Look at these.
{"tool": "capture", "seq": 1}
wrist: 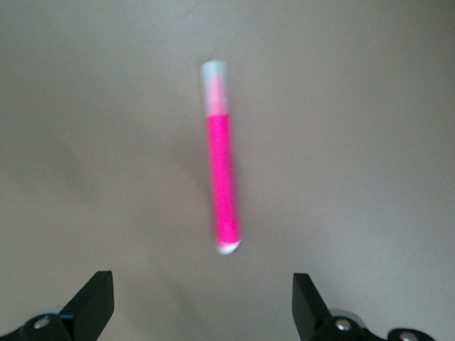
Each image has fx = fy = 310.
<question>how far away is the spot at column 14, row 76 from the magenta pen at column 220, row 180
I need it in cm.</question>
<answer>~15.9 centimetres</answer>
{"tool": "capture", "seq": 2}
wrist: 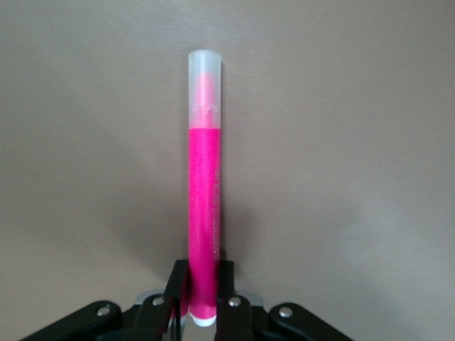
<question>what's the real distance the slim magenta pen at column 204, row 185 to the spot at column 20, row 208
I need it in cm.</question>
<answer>~9.8 centimetres</answer>
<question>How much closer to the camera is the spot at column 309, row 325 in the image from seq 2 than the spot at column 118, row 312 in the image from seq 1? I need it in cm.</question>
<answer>12.5 centimetres</answer>
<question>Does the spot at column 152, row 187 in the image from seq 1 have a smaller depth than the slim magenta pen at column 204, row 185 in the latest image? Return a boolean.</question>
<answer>false</answer>
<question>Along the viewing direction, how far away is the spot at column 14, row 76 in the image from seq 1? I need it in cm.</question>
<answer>~20.7 centimetres</answer>
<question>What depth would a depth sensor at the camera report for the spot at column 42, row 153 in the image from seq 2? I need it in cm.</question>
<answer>~15.2 centimetres</answer>
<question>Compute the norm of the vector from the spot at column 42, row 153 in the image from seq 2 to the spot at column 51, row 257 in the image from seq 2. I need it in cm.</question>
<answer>~5.5 centimetres</answer>
